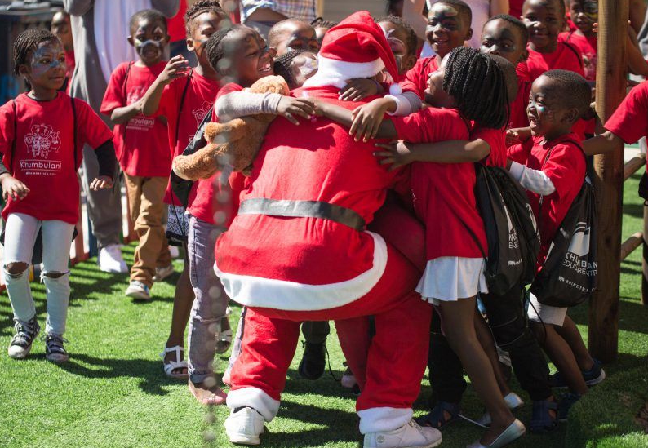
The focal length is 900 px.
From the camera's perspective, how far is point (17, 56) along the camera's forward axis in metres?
4.77

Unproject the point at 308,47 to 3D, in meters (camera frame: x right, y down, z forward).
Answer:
(-0.09, -1.03, 5.24)

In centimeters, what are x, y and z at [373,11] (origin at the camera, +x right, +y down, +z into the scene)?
(86, -371, 1571)

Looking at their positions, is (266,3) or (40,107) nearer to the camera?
(40,107)

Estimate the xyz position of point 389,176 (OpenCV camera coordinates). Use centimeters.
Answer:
(26, -19, 353)

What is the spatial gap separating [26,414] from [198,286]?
956 mm

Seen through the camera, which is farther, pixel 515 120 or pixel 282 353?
pixel 515 120

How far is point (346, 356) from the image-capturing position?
381 centimetres

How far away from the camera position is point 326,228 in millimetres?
3307

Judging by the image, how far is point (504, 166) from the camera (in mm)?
3760

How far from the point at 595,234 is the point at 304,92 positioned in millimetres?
1482

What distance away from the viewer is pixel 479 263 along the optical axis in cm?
349

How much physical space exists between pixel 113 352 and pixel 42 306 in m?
1.09

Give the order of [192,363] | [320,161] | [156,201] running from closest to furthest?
[320,161]
[192,363]
[156,201]

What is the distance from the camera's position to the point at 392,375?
3.53 metres

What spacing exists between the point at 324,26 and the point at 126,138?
1.58 metres

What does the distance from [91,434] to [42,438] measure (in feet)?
0.67

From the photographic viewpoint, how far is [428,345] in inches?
142

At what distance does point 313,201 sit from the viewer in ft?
11.0

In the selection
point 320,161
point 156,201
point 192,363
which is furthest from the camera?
point 156,201

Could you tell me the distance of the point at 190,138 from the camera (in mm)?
4620

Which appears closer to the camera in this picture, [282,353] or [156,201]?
[282,353]

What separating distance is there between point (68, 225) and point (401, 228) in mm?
2096
